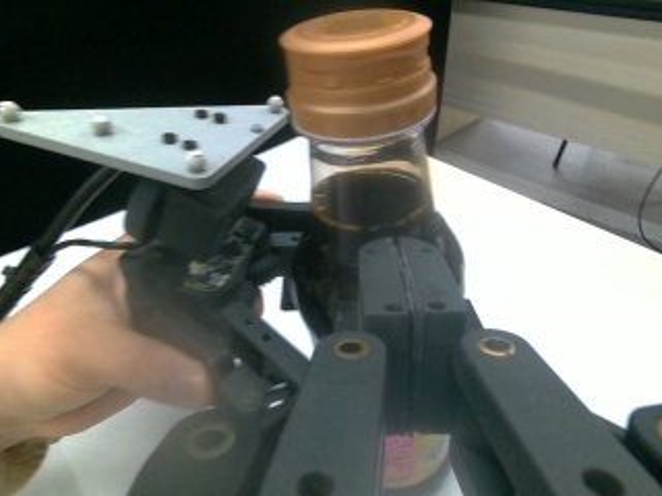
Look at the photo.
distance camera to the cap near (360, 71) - 0.116 meters.
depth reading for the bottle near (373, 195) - 0.118 meters.
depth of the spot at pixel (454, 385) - 0.077 meters.
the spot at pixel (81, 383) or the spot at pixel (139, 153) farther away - The spot at pixel (81, 383).
